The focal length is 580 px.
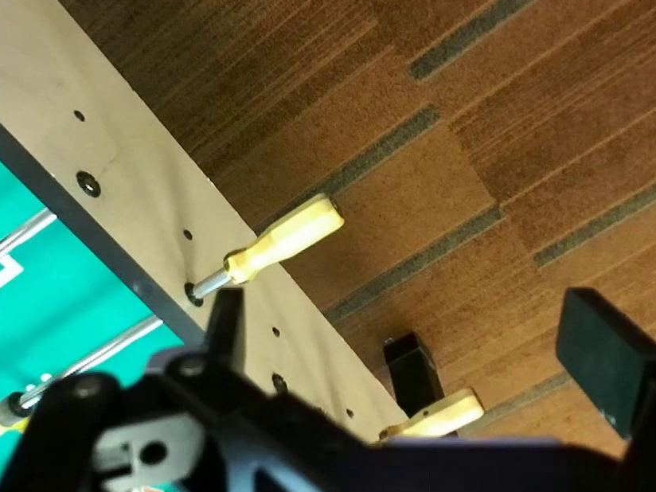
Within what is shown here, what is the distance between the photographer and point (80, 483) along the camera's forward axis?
0.084 metres

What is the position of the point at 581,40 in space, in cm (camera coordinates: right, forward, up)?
(62.7, 149.6, 51.2)

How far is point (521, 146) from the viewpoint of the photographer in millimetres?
1613

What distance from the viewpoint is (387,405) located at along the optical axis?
97.1 centimetres

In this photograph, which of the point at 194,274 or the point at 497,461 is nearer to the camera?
the point at 497,461

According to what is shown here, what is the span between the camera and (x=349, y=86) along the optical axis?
1499mm

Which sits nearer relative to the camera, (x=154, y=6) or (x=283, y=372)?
(x=283, y=372)

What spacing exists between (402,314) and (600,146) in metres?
0.730

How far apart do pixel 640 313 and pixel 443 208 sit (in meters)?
0.744

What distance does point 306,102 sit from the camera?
4.949ft

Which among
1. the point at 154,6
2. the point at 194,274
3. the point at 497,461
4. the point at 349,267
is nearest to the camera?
the point at 497,461

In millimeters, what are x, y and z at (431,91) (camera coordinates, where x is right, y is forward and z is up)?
(266, 1527, 398)

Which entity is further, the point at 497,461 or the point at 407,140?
the point at 407,140

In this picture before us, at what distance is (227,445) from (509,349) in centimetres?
196.5

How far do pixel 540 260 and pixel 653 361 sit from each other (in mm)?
1748

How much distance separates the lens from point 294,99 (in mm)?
1503

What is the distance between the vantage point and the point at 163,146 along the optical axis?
744mm

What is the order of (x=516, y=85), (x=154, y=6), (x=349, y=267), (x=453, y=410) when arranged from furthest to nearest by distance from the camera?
1. (x=349, y=267)
2. (x=516, y=85)
3. (x=154, y=6)
4. (x=453, y=410)

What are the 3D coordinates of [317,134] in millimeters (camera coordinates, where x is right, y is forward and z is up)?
(-30, 1553, 296)

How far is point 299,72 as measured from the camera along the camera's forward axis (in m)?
1.471

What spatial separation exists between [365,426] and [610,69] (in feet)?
3.909

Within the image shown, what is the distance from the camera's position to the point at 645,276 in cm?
182.5

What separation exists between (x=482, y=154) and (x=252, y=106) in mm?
633
